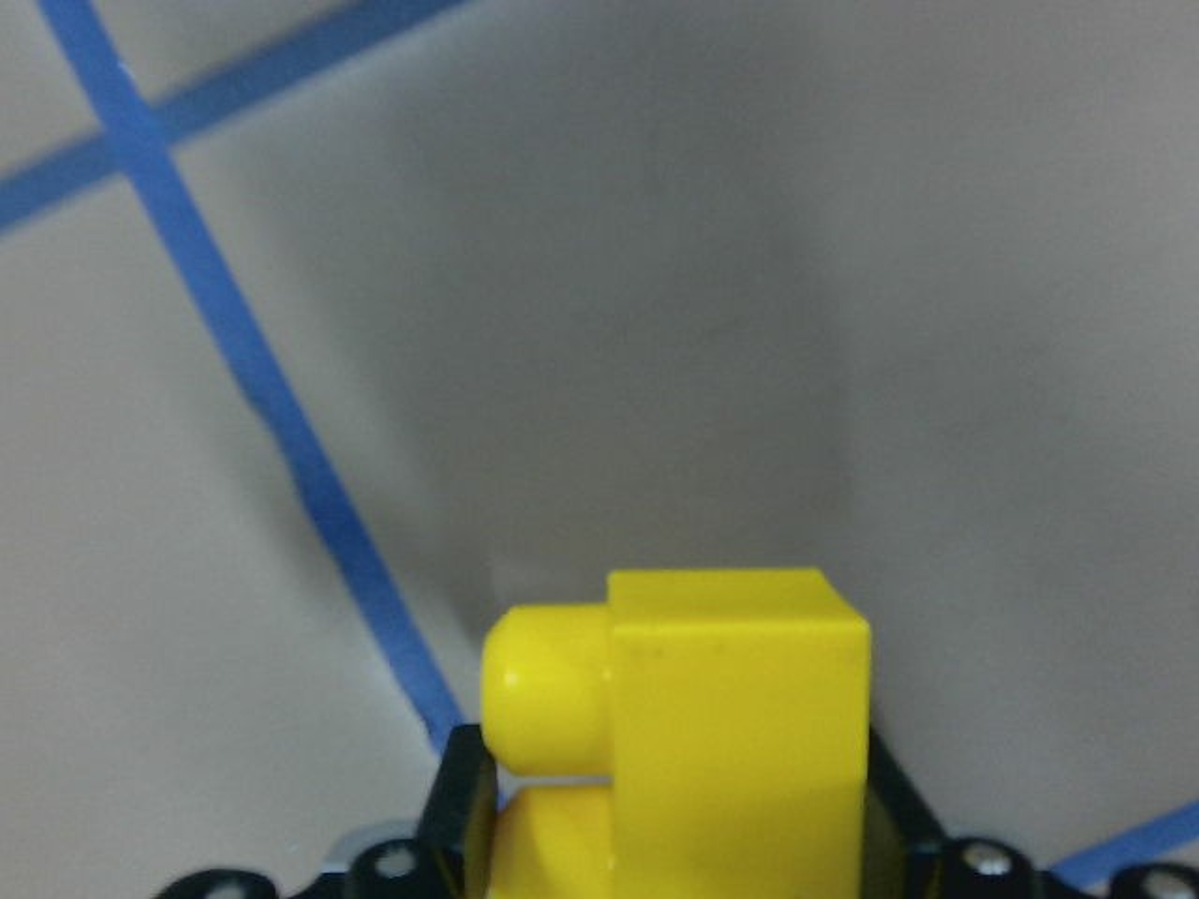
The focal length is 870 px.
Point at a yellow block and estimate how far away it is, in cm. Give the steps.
Position in the image: (709, 688)
Edges: (486, 735), (866, 735)
Size in the image = 866 - 486 = 380 px
Real size ≈ 6.1 cm
Depth = focal length × real size / size in the image = 870 × 6.1 / 380 = 14.0 cm
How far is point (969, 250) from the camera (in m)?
0.183
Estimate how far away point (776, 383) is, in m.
0.186
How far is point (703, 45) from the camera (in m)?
0.176
